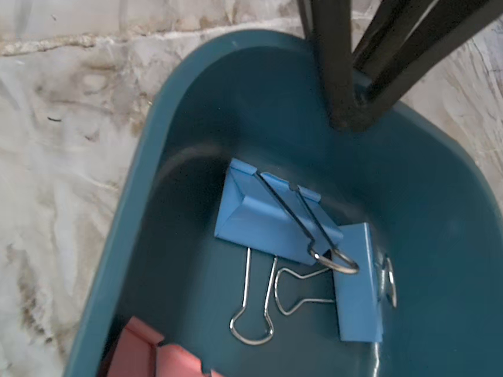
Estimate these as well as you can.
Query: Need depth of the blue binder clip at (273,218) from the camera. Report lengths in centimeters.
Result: 15.8 centimeters
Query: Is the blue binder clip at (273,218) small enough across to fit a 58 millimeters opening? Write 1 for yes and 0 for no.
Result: 1
